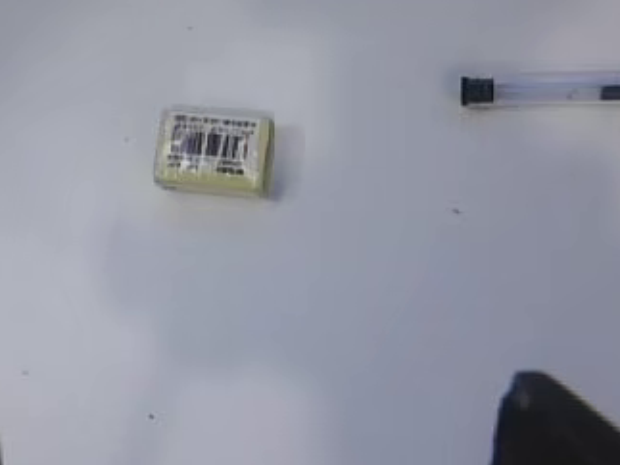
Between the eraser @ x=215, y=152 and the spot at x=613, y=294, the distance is 0.113 m.
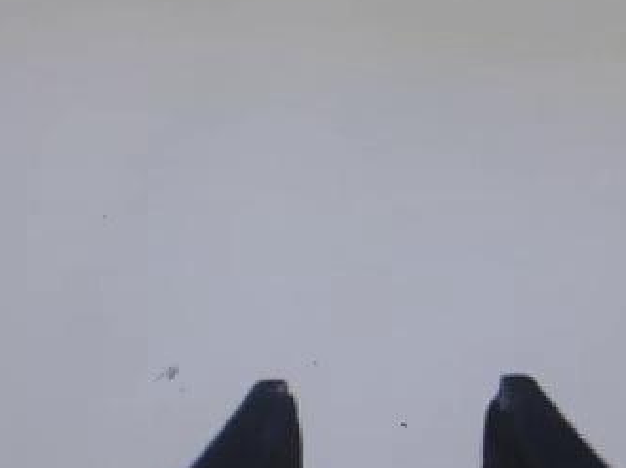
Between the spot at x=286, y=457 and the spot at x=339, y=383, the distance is 0.269 m.
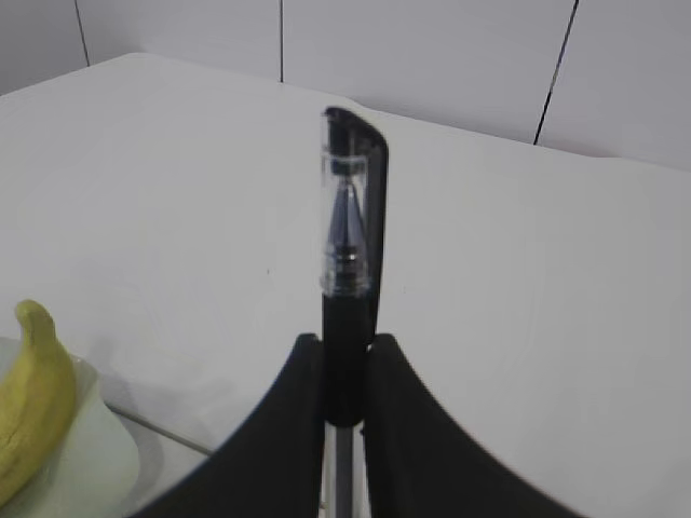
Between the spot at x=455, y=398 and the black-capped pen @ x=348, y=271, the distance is 0.285 m.
